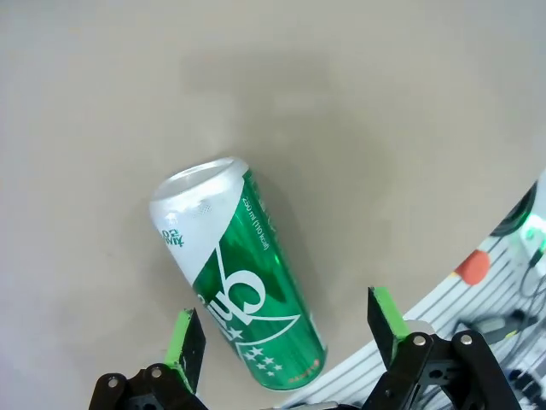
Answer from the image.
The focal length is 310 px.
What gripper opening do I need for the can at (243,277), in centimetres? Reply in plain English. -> Side to side, the width of the can at (243,277) is about 5 cm.
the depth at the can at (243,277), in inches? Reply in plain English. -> Seen from the camera, the can at (243,277) lies at a depth of 5 in.
